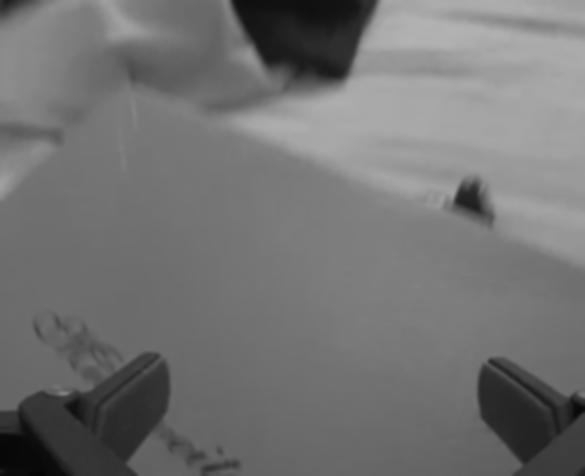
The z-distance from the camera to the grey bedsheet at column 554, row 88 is 453mm.
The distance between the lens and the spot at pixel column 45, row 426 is 80mm.
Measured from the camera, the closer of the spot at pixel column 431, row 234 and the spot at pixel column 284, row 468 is the spot at pixel column 284, row 468.
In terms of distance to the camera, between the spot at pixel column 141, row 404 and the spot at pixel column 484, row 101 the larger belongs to the spot at pixel column 484, row 101.
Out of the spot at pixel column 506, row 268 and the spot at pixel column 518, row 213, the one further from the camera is the spot at pixel column 518, row 213.
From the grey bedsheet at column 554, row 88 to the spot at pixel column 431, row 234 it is 332mm.
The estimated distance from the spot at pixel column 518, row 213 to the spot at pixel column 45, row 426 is 346mm.
